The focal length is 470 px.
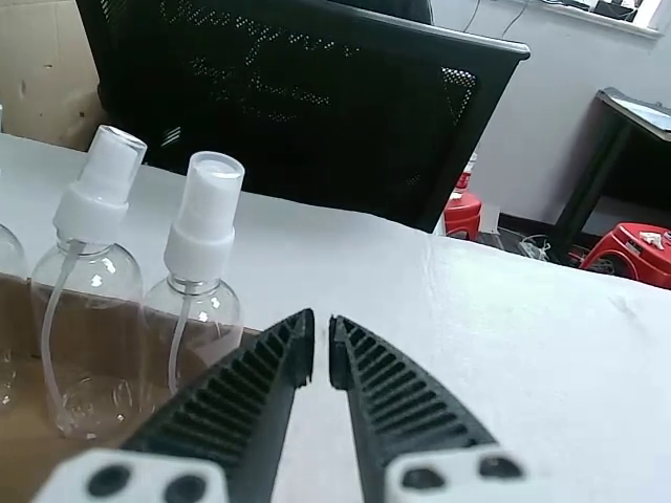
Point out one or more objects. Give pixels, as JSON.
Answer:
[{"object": "black mesh chair", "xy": [316, 94]}]

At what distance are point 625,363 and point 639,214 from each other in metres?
1.571

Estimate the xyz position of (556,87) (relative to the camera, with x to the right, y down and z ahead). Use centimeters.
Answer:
(71.9, -55.8, 161.6)

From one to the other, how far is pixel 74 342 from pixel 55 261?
0.040 m

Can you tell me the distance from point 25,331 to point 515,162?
176.0cm

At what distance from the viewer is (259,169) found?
0.619m

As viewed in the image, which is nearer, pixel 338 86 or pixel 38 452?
pixel 38 452

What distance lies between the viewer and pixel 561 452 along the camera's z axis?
11.74 inches

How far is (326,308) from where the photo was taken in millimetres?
359

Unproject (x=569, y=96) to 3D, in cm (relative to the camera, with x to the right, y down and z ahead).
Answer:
(76.8, -52.8, 162.2)

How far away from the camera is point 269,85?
544mm

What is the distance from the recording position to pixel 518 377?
1.138ft

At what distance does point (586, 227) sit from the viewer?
1.771 metres

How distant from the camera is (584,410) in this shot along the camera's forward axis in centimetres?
33.5

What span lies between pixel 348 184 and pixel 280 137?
10.7 centimetres

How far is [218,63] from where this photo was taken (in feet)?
1.763

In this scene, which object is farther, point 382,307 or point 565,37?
point 565,37

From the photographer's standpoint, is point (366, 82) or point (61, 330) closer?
point (61, 330)
